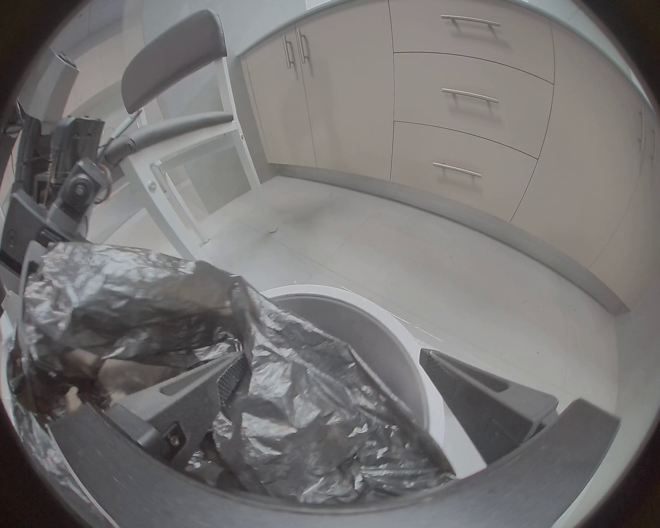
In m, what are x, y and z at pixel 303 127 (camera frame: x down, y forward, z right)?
(-0.618, 0.680, -0.120)

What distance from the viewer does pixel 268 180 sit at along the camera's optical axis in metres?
1.078

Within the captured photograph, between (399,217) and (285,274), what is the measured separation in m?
0.476

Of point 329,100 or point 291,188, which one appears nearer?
point 329,100

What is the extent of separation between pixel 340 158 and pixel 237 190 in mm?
642

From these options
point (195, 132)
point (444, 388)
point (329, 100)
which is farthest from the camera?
point (329, 100)

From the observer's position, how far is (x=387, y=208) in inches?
27.88

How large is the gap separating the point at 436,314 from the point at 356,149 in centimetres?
63.5

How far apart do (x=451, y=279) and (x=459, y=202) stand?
27.8 cm

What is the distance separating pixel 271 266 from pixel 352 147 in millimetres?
547

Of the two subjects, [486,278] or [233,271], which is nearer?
[486,278]

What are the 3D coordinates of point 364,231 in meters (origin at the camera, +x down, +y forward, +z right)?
(-0.117, 0.622, 0.124)

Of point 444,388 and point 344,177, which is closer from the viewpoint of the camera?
point 444,388

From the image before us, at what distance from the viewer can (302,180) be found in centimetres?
100.6

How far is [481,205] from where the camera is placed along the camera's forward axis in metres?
0.453

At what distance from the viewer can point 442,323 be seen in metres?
0.366

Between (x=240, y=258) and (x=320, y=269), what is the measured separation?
0.994ft

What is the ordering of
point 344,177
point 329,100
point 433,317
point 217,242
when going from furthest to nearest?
point 344,177 → point 217,242 → point 329,100 → point 433,317

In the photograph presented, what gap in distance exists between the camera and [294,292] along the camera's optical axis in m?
0.174

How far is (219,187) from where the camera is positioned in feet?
2.754

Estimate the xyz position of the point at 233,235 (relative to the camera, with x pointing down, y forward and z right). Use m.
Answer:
(-0.123, 0.699, -0.411)

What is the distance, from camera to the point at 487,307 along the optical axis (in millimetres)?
367

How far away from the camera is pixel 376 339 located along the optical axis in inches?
6.47
